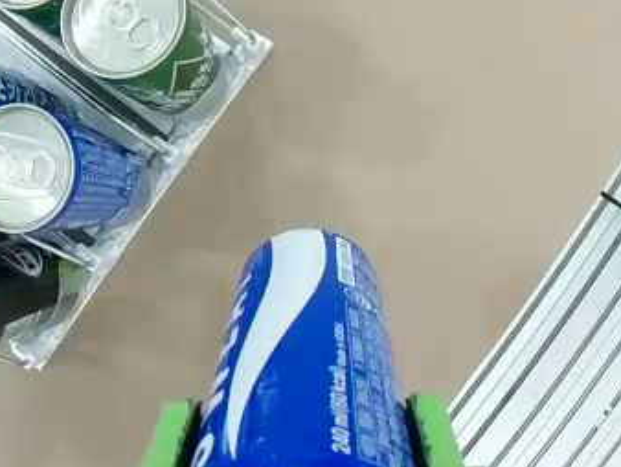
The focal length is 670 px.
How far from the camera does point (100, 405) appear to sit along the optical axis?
0.396m

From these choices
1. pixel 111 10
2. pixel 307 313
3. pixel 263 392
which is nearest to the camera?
pixel 263 392

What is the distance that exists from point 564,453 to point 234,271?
0.349 meters

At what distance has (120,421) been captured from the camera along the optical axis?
1.299ft

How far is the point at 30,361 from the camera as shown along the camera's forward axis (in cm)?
38.7

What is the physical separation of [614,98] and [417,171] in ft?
0.461

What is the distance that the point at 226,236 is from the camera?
391 mm

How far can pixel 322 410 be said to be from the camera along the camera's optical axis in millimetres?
124

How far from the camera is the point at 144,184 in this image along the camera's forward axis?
0.371 m

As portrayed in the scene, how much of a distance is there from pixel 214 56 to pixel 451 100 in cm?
14.5

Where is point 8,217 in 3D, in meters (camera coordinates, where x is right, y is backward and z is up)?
(-0.121, -0.247, 0.006)

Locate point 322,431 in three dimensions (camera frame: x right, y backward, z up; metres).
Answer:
(0.002, -0.118, -0.036)

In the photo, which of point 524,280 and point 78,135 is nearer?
point 78,135

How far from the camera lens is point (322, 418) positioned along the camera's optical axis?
0.121 metres

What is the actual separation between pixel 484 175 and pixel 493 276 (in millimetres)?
62

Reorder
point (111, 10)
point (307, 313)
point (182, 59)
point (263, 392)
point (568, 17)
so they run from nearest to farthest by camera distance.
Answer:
1. point (263, 392)
2. point (307, 313)
3. point (111, 10)
4. point (182, 59)
5. point (568, 17)

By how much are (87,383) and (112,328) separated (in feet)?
0.135

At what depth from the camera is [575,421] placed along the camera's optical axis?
53.3 cm

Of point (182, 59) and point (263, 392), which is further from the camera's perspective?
point (182, 59)

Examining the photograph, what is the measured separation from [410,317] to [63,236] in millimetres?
215

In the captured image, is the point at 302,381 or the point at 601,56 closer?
the point at 302,381

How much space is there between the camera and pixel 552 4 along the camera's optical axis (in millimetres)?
386

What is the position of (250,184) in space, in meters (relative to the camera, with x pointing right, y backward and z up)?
(-0.035, -0.390, 0.029)
